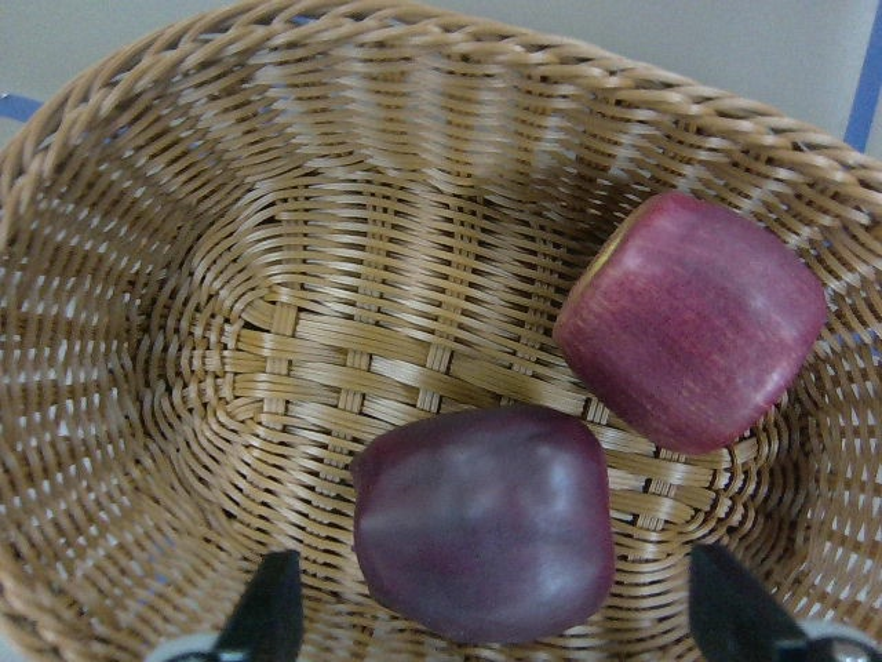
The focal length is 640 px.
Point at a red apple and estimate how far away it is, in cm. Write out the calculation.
Pixel: (691, 323)
Opposite edges: (621, 416), (761, 229)
Apparent size = √((761 - 621)² + (416 - 229)²) = 234 px
True size ≈ 6.9 cm
Distance = focal length · true size / apparent size = 640 · 6.9 / 234 = 18.9 cm
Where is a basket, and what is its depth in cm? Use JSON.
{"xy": [301, 228], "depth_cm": 24.8}
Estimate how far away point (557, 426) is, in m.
0.212
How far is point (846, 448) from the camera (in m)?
0.245
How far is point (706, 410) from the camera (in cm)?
18.6
